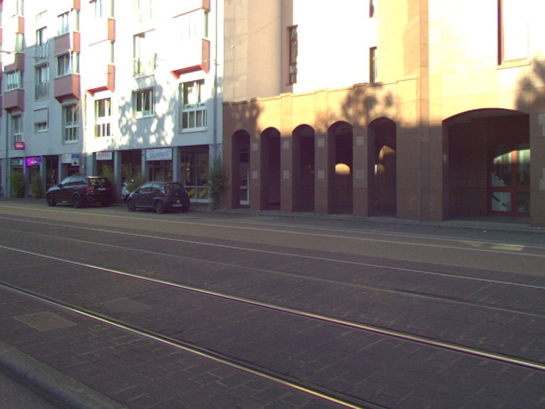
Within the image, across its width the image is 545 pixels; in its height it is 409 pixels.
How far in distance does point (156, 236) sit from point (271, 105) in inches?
473

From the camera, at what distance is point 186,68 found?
82.3 ft

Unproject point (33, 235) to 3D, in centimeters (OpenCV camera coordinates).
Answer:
(-517, 64, 1093)

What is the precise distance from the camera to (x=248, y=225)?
14.8 m

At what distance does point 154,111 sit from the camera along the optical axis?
27.1 m

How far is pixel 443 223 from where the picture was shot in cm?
1618

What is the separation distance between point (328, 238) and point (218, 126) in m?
13.4

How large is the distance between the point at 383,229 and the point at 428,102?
17.0 ft

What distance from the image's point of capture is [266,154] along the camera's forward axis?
22317mm

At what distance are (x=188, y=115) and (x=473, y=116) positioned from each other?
14800mm

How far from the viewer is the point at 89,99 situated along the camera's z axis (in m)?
31.4

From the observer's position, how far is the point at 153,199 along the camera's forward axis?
23.0 m

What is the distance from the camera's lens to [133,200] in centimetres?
2443

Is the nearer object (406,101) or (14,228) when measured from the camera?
(14,228)

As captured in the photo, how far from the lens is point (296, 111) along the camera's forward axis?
20513 mm

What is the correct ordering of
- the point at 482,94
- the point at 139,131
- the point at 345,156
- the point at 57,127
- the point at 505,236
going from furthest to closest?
the point at 57,127 > the point at 139,131 > the point at 345,156 > the point at 482,94 > the point at 505,236

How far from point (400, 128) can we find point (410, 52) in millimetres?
2685

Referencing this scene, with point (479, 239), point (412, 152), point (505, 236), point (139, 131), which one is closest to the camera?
point (479, 239)

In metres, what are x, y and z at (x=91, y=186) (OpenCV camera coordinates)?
(-9.74, -0.97, 27.03)

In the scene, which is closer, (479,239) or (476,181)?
(479,239)

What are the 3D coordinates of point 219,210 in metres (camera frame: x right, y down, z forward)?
(-2.37, 0.23, 22.42)

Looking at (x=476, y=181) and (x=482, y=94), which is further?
(x=476, y=181)

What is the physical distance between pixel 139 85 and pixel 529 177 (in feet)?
65.9
